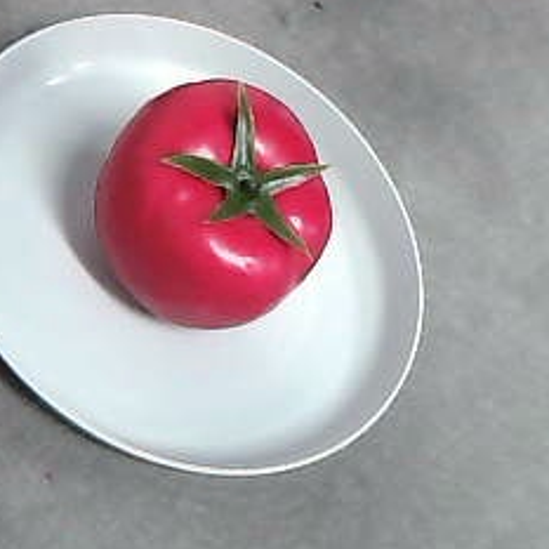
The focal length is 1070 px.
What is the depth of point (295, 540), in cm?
37.3
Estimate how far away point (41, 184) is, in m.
0.383
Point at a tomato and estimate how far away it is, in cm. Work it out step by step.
Pixel: (213, 203)
Edge pixels: (127, 289), (298, 118)
Size in pixels = √((298 - 127)² + (289 - 118)²) = 242 px
Real size ≈ 8.4 cm
Distance = focal length × real size / size in pixels = 1070 × 8.4 / 242 = 37.1 cm
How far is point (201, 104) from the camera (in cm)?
35.1
